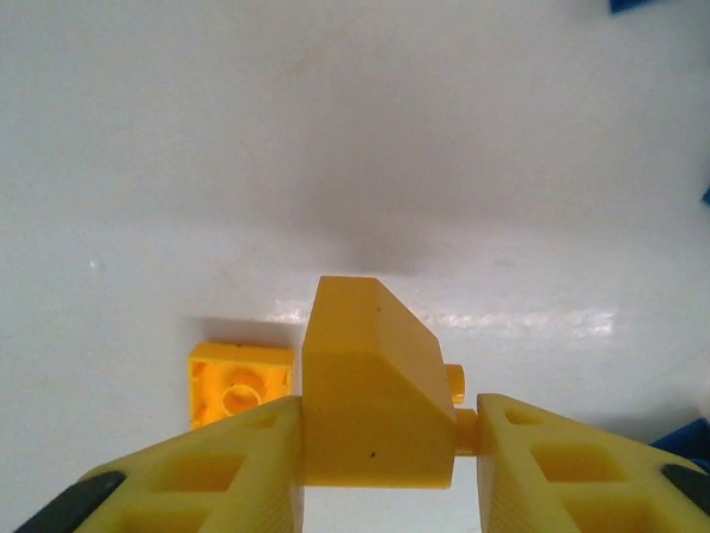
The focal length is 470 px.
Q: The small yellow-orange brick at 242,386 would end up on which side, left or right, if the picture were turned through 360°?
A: left
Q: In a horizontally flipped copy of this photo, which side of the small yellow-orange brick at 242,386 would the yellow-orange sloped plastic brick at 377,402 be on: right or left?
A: left
